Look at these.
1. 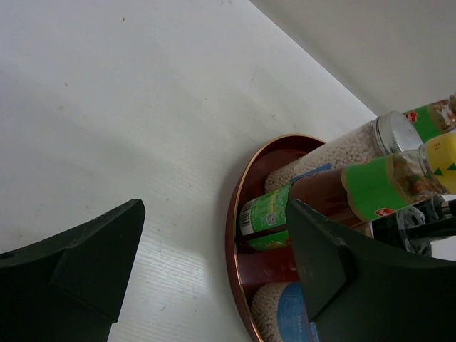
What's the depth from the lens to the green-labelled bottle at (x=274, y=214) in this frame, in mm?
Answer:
231
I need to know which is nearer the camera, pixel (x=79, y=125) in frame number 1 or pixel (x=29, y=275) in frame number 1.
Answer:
pixel (x=29, y=275) in frame number 1
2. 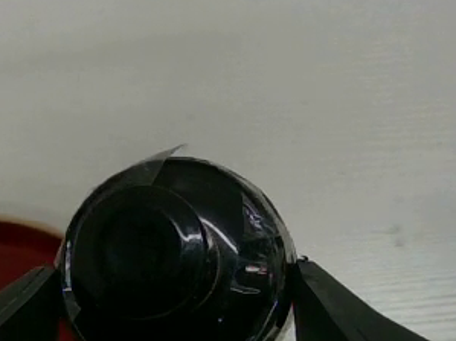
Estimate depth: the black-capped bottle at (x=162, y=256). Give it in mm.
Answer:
121
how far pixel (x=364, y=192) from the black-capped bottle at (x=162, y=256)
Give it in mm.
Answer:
223
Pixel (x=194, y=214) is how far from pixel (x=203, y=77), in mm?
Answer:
249
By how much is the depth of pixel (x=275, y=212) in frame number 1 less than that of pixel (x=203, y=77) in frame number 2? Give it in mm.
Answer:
133
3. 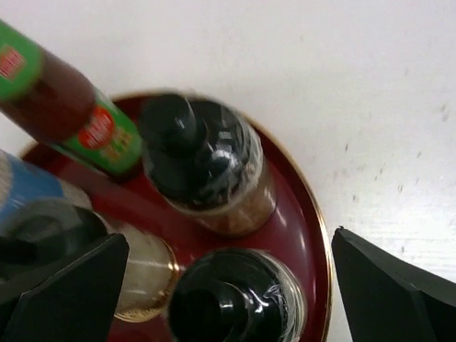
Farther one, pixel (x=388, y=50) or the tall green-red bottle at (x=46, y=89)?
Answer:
pixel (x=388, y=50)
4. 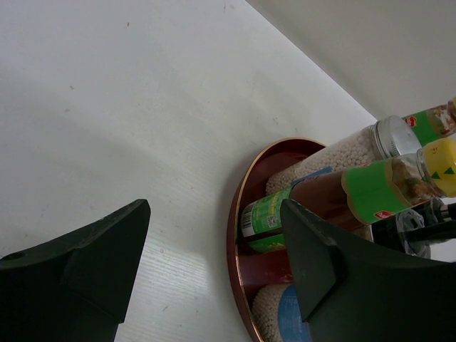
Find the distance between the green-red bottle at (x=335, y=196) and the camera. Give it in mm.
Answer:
191
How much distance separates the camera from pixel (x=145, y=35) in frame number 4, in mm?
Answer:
313
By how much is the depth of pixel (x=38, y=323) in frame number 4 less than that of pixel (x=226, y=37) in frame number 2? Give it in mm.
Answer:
306
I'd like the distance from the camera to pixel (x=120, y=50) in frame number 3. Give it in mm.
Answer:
369
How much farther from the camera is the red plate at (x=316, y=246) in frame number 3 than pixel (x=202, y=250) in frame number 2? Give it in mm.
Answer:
123
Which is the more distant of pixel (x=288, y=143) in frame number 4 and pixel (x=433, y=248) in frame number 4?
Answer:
pixel (x=433, y=248) in frame number 4
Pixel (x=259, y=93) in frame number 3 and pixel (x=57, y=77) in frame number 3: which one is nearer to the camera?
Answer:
pixel (x=57, y=77) in frame number 3
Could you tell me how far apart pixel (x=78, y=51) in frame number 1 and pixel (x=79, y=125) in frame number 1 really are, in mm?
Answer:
77
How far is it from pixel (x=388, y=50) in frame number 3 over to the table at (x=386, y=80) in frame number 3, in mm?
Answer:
29
